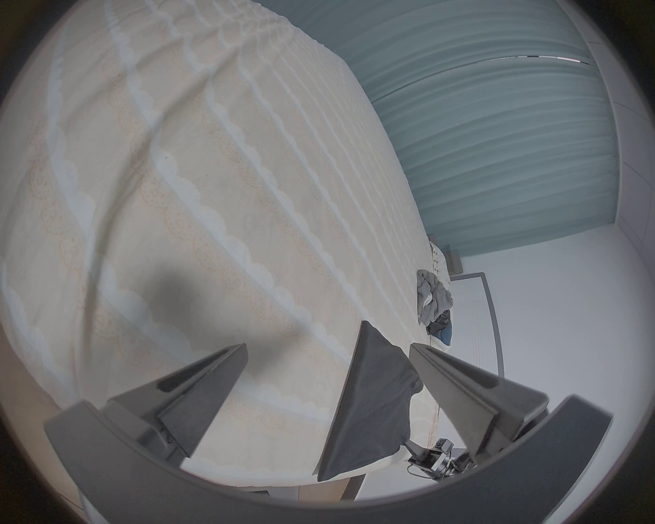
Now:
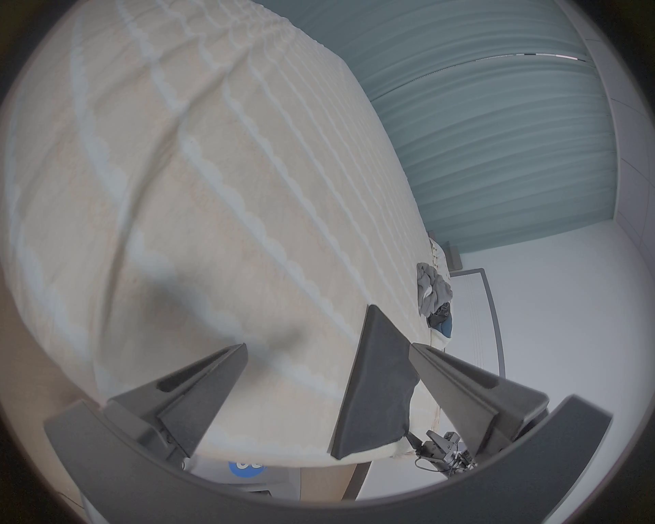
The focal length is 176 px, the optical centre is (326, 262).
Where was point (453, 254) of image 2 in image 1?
[454, 258]
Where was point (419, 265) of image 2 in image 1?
[419, 272]
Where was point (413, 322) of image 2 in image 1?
[412, 332]
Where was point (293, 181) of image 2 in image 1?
[284, 195]
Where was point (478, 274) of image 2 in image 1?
[478, 278]
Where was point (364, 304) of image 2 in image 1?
[359, 321]
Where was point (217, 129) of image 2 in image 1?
[196, 141]
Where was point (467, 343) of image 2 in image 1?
[467, 346]
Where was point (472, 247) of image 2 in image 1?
[474, 251]
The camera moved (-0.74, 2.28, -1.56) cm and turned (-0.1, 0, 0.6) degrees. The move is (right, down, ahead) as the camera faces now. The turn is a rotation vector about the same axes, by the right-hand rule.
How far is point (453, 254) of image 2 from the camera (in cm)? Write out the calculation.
Match in image 1: (454, 258)
Lens distortion: too large to triangulate
Depth ~ 158.8 cm
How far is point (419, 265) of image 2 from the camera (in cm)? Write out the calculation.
Match in image 1: (419, 272)
Lens distortion: too large to triangulate
Depth ~ 67.3 cm
